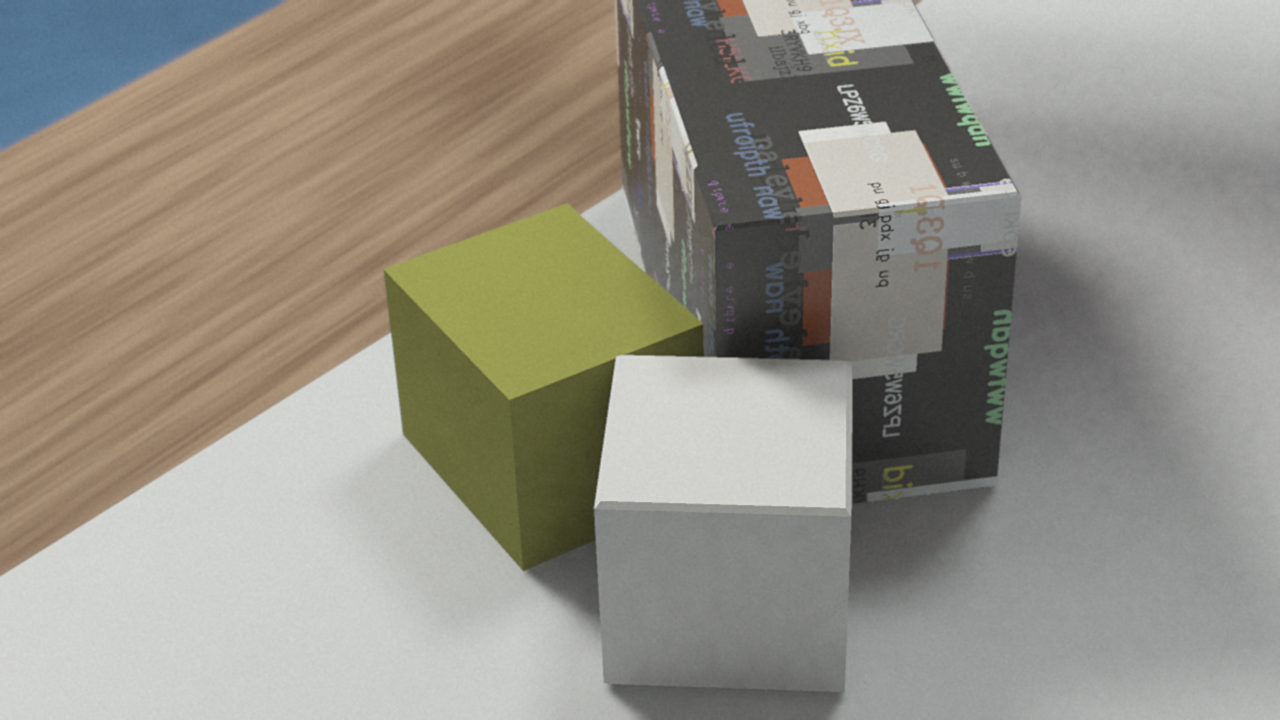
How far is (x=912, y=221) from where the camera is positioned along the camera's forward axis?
0.454 meters

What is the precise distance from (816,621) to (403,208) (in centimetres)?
21.1

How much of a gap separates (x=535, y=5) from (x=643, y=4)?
0.175m

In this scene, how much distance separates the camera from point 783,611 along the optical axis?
0.438m

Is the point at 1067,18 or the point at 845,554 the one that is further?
the point at 1067,18

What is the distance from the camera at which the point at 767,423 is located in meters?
0.444

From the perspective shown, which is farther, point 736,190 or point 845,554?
point 736,190

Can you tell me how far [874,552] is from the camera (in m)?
0.484

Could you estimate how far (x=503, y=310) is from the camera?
0.480 metres

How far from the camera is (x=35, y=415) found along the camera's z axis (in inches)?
21.08

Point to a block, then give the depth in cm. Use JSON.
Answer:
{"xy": [524, 369], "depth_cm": 46.3}

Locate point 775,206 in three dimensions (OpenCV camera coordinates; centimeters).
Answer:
(2.7, -3.1, 45.3)

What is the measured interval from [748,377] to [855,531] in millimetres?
54

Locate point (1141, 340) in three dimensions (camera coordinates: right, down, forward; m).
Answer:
(0.120, -0.005, 0.542)

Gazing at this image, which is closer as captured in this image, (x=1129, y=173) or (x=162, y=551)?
(x=162, y=551)

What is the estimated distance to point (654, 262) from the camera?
550 millimetres

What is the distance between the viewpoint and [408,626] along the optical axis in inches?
18.51

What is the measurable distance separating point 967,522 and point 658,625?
0.085 m
